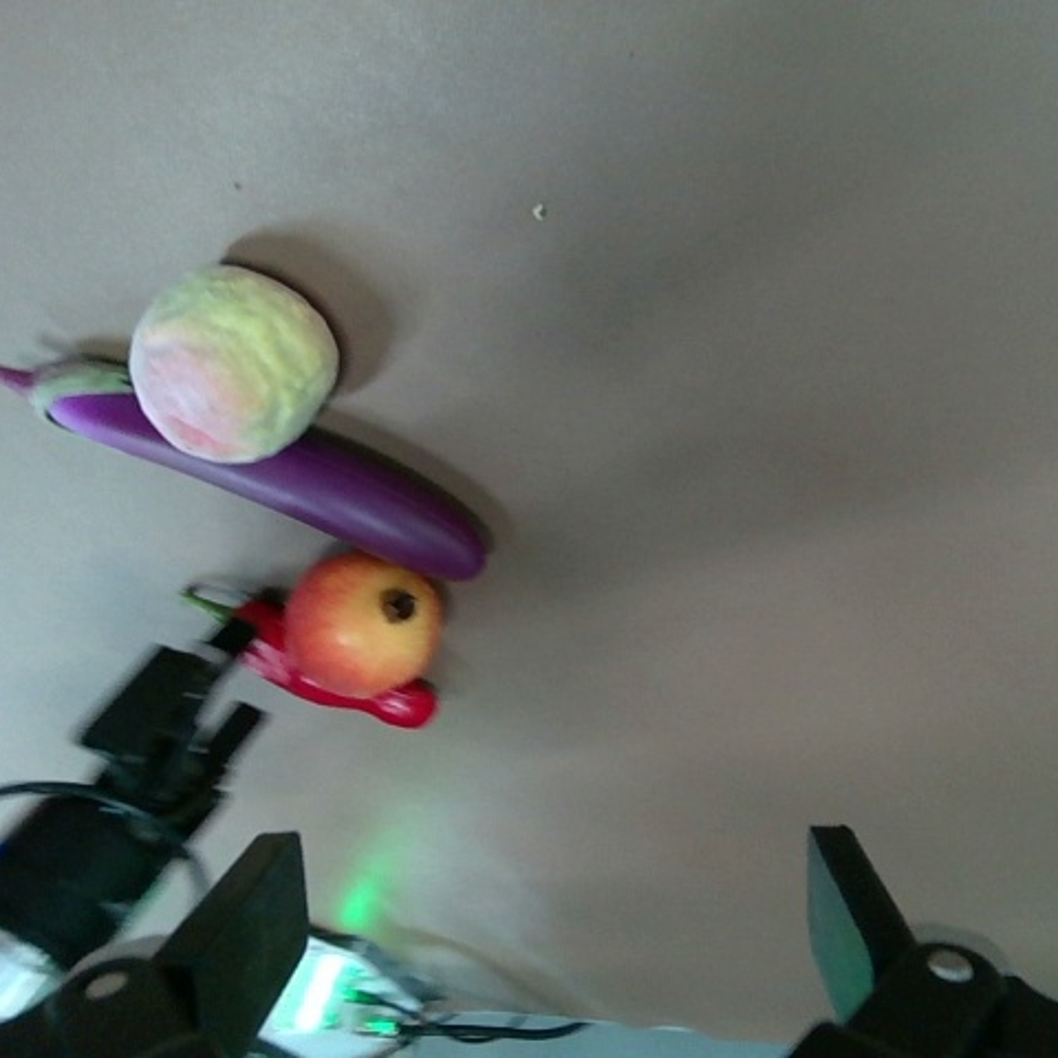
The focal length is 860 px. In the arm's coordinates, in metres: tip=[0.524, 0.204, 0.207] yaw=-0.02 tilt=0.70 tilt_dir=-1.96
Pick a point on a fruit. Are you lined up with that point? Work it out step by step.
Fruit: at (234, 358)
Going straight down, the gripper lands at: (743, 312)
Error right in the image ≈ -0.186 m
Error up in the image ≈ -0.020 m
Image right, in the arm's axes = (cos(yaw), sin(yaw)) = (cos(-0.02), sin(-0.02)) = (1.000, -0.020)
Image up, in the arm's axes = (-sin(yaw), cos(yaw)) = (0.020, 1.000)
Move = error right × image right + error up × image up = -0.186 × (1.000, -0.020) + (-0.020) × (0.020, 1.000) = (-0.186, -0.016) m
New position = tip + move = (0.524, 0.204) + (-0.186, -0.016) = (0.338, 0.188) m
Length of the move = √((-0.186)² + (-0.016)²) = 0.187 m
Lined up (within 0.02 m)? 0.187 ≥ 0.02, so no
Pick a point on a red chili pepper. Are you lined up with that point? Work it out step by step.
Red chili pepper: at (404, 706)
Going straight down, the gripper lands at: (743, 312)
Error right in the image ≈ -0.177 m
Error up in the image ≈ -0.282 m
Image right, in the arm's axes = (cos(yaw), sin(yaw)) = (cos(-0.02), sin(-0.02)) = (1.000, -0.020)
Image up, in the arm's axes = (-sin(yaw), cos(yaw)) = (0.020, 1.000)
Move = error right × image right + error up × image up = -0.177 × (1.000, -0.020) + (-0.282) × (0.020, 1.000) = (-0.183, -0.278) m
New position = tip + move = (0.524, 0.204) + (-0.183, -0.278) = (0.341, -0.074) m
Length of the move = √((-0.183)² + (-0.278)²) = 0.333 m
Lined up (within 0.02 m)? 0.333 ≥ 0.02, so no
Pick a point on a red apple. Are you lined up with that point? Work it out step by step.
Red apple: at (360, 616)
Going straight down, the gripper lands at: (743, 312)
Error right in the image ≈ -0.165 m
Error up in the image ≈ -0.162 m
Image right, in the arm's axes = (cos(yaw), sin(yaw)) = (cos(-0.02), sin(-0.02)) = (1.000, -0.020)
Image up, in the arm's axes = (-sin(yaw), cos(yaw)) = (0.020, 1.000)
Move = error right × image right + error up × image up = -0.165 × (1.000, -0.020) + (-0.162) × (0.020, 1.000) = (-0.168, -0.159) m
New position = tip + move = (0.524, 0.204) + (-0.168, -0.159) = (0.356, 0.045) m
Length of the move = √((-0.168)² + (-0.159)²) = 0.231 m
Lined up (within 0.02 m)? 0.231 ≥ 0.02, so no
